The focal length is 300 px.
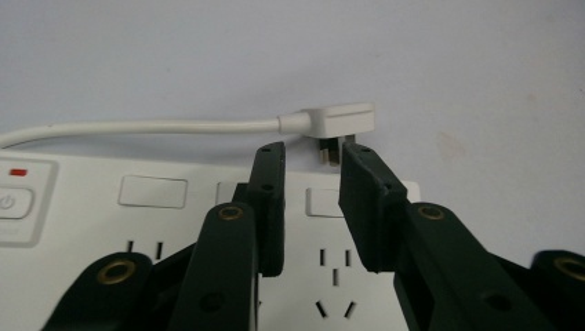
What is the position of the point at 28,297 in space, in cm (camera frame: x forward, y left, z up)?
(12.2, 10.8, -5.4)

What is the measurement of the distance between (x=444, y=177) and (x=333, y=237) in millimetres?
98

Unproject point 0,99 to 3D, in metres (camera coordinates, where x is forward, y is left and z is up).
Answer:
(0.165, 0.162, 0.037)

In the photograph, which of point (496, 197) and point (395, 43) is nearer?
point (496, 197)

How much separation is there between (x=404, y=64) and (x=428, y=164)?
7.6cm

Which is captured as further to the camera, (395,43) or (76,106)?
(395,43)

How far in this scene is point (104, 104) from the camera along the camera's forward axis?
0.570 feet

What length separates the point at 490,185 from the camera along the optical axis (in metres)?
0.200

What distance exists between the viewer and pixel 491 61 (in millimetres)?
229

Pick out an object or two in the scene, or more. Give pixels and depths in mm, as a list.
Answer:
- white plug (338, 124): 157 mm
- white power strip (171, 228): 137 mm

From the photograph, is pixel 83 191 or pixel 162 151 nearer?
pixel 83 191

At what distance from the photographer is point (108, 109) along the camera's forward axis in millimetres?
173

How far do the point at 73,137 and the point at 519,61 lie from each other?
0.316 m

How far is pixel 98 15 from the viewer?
0.188 metres

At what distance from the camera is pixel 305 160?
18.3 centimetres

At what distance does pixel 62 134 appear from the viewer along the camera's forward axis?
0.515 ft

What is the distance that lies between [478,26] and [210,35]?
20.8 centimetres

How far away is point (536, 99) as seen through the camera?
22.6 centimetres
